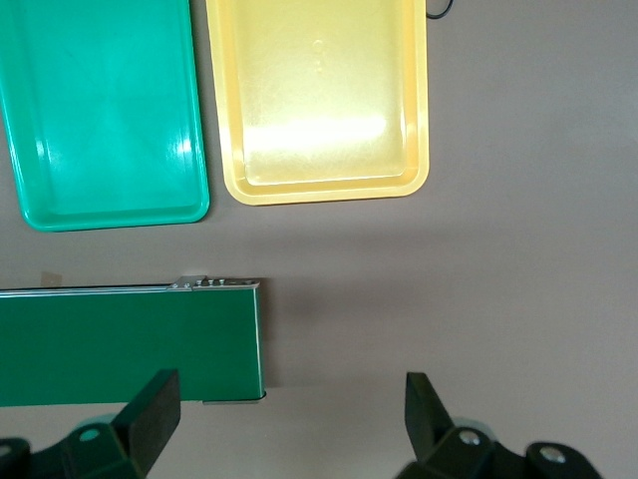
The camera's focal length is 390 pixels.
1. Find the left/right offset of the yellow tray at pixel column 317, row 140 relative to the tips of the gripper. I need it in metres. No need to be exact. Tell me briefly.
From here, 0.01 metres right.
2. How far away along the pointing direction is the yellow tray from the gripper fingertips? I need it in metres. No need to be exact. Tell me briefly.
Around 0.37 metres forward.
3. quick one: wrist camera frame, up or down for the fingers to point at the yellow tray
Tell me briefly.
Looks like up.
